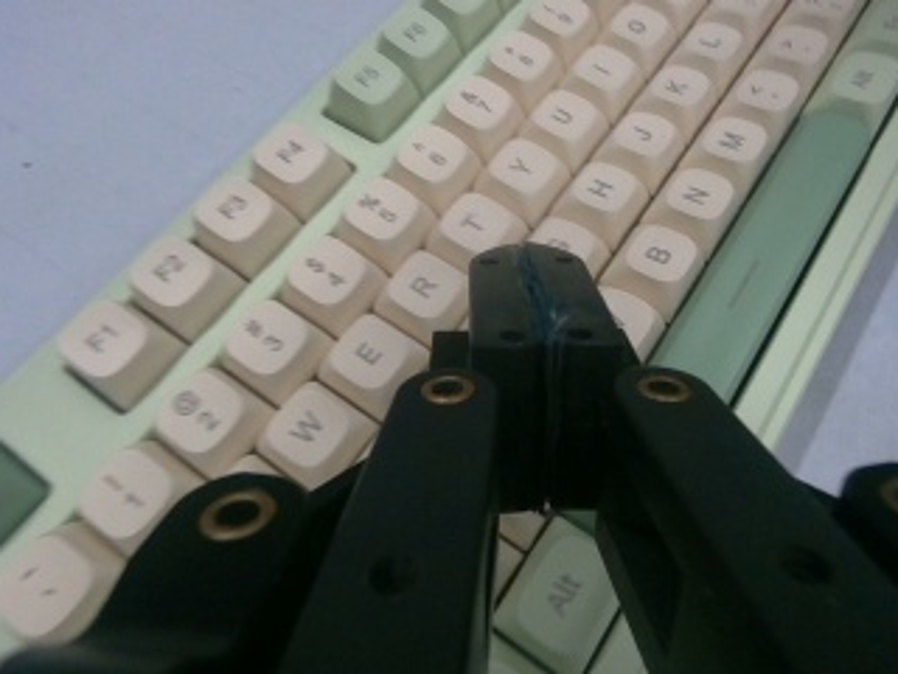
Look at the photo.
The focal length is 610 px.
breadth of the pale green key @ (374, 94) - 2.0 cm
